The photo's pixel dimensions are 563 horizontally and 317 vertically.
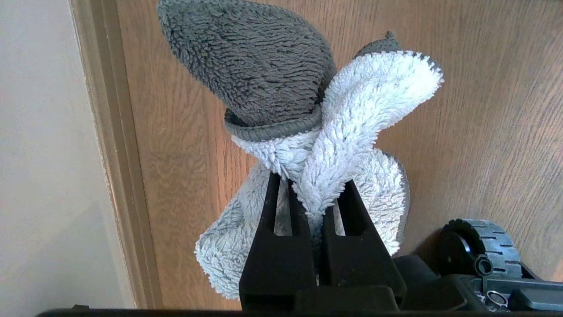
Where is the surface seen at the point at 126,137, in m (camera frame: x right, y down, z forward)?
(-0.258, -0.042, 0.472)

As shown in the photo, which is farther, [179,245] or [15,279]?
[179,245]

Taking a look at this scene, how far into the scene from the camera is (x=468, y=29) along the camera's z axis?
41.3 cm

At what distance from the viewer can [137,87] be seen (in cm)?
45.9

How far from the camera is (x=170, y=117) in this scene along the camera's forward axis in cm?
47.9

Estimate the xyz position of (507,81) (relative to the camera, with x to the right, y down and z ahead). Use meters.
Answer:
(0.350, -0.126, 0.438)

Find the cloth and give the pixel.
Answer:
(316, 132)

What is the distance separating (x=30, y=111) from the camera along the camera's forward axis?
315 mm

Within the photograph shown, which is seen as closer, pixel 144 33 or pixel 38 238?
pixel 38 238

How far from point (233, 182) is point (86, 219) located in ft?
0.766

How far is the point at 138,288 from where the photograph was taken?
1.883 ft

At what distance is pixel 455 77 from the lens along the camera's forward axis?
43.8cm

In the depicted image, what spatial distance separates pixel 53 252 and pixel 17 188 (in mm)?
107

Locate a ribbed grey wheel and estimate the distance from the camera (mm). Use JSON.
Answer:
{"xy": [479, 246], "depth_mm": 437}

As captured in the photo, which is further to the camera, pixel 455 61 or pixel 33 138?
pixel 455 61

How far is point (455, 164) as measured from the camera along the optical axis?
1.614ft

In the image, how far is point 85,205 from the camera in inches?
16.48

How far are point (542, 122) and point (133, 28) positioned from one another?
0.659 m

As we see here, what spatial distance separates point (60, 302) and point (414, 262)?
0.535m
